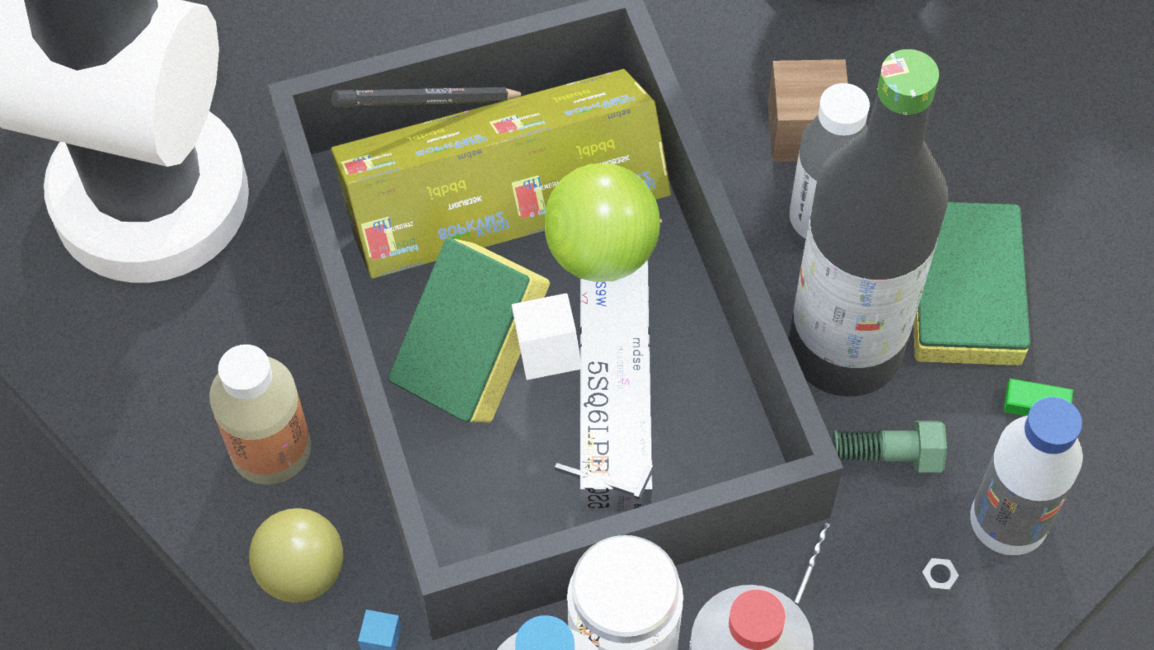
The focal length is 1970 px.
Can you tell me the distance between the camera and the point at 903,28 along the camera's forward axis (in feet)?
4.676

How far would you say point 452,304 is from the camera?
1.239m

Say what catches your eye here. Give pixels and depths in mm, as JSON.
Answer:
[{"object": "jar", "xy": [626, 595], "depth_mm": 1082}]

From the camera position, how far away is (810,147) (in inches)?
49.03

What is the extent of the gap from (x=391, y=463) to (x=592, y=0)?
36.8cm

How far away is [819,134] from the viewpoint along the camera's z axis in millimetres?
1235

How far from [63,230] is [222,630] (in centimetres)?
68.1

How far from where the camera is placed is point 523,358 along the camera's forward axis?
3.950 feet

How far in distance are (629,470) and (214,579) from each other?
0.266 metres

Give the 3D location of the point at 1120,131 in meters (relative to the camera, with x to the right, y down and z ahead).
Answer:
(0.381, -0.135, 1.380)

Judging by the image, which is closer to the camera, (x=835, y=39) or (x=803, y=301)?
(x=803, y=301)

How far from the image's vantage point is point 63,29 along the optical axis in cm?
114.8

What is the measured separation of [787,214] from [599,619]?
38.5cm

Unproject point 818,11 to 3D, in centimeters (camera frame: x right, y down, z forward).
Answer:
(17.5, -22.7, 143.3)

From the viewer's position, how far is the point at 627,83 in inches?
51.63

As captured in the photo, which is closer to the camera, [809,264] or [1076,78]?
[809,264]

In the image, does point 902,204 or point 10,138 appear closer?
point 902,204

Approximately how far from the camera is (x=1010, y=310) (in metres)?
1.279
